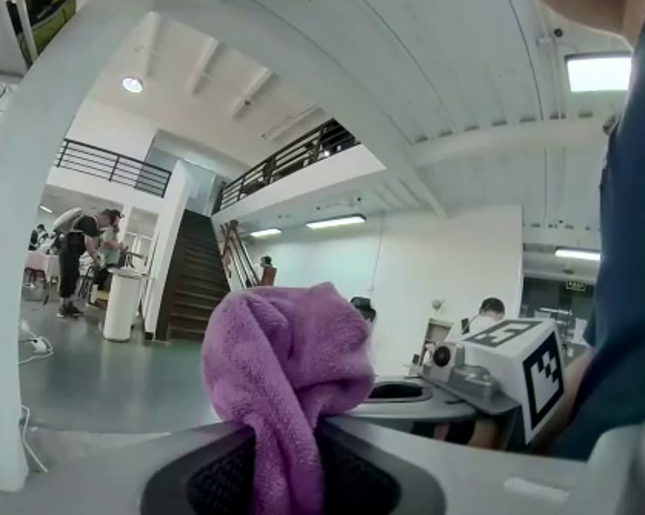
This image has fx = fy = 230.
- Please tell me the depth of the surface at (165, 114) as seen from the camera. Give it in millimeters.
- Maybe 5215 mm.
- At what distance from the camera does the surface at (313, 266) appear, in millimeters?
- The depth is 4600 mm.
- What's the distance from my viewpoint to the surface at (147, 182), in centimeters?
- Close to 529.0 cm.
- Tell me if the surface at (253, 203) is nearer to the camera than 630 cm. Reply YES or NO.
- YES.
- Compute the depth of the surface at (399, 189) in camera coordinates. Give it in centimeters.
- Estimated at 311.7 cm.
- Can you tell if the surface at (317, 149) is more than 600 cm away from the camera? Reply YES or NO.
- NO.
